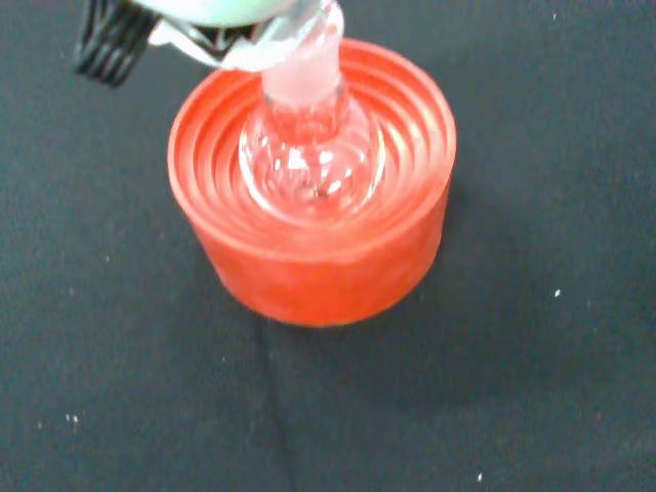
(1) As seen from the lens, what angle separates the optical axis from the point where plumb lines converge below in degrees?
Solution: 30 deg
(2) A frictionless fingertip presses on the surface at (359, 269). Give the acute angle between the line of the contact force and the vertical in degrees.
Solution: 89 deg
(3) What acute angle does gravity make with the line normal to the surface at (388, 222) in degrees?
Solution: 37 deg
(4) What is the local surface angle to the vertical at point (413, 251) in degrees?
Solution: 1 deg
